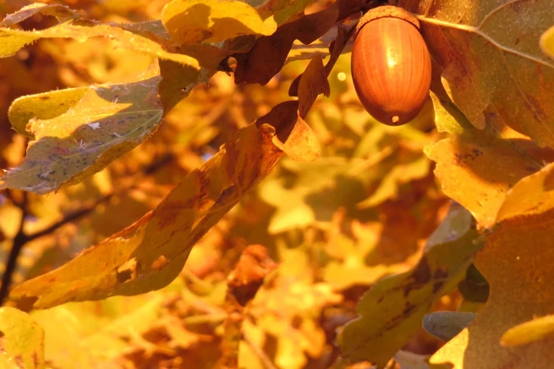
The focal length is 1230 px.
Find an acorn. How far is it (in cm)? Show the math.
Location: (391, 65)
Edges: (384, 5), (397, 124)
Apparent span = √((397 − 384)² + (124 − 5)²) = 120 px
Physical span ≈ 2.5 cm
Depth = focal length × physical span ÷ apparent span = 1230 × 2.5 ÷ 120 = 25.6 cm
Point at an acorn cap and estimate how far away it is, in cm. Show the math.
Location: (386, 14)
Edges: (358, 21), (412, 13)
Apparent span = √((412 − 358)² + (21 − 13)²) = 55 px
Physical span ≈ 1.2 cm
Depth = focal length × physical span ÷ apparent span = 1230 × 1.2 ÷ 55 = 26.8 cm
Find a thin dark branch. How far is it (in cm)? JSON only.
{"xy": [9, 262], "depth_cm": 47.4}
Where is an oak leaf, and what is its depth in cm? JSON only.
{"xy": [506, 45], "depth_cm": 24.7}
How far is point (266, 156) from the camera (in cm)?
25.4
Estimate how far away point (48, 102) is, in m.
0.263
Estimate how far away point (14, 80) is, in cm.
54.4
